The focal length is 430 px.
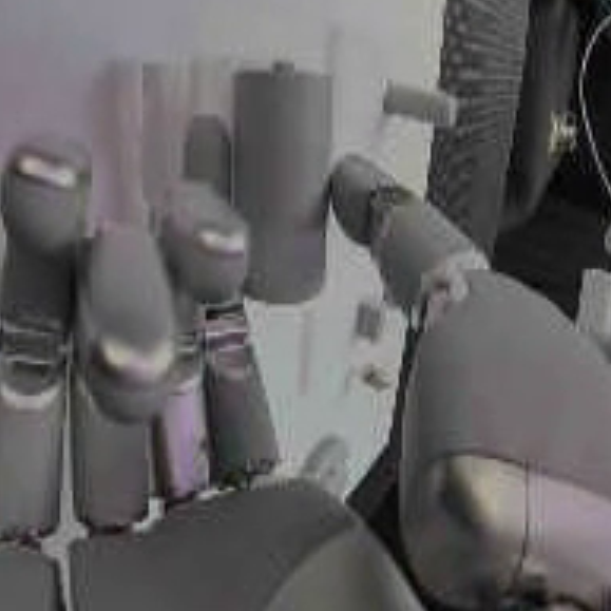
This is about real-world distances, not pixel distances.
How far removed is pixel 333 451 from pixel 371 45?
225 millimetres

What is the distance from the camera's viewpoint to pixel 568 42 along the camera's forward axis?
126.3 cm

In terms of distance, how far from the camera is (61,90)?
0.103 m

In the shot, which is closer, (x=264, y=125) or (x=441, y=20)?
(x=264, y=125)

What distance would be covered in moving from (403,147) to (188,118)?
0.188 m

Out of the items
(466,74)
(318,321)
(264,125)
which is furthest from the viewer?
(466,74)

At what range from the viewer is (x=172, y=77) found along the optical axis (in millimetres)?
122

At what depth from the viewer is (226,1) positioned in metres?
0.137

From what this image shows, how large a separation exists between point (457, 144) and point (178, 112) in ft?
1.067

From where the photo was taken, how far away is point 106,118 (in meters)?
0.117

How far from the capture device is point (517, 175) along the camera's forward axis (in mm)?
1220

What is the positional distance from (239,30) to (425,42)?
0.182 metres

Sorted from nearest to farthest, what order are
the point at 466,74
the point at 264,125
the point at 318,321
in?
the point at 264,125, the point at 318,321, the point at 466,74

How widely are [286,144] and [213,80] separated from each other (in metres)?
0.035

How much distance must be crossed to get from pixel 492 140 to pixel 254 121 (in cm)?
46.3

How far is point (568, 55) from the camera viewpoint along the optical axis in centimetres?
130.6

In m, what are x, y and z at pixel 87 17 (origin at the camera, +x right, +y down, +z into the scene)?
(-0.064, -0.066, 0.101)

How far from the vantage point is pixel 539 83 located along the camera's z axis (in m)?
1.089

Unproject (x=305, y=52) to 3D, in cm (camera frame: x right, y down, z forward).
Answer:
(0.1, -9.1, 17.8)

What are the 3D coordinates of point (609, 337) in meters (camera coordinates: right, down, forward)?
(0.265, 0.029, 0.321)

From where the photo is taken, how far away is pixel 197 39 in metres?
0.133

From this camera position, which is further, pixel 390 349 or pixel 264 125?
pixel 390 349

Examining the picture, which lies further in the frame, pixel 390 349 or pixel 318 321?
pixel 390 349
